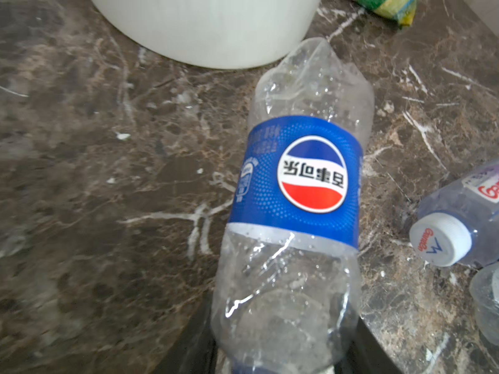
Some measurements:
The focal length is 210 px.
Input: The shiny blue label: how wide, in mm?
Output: 47 mm.
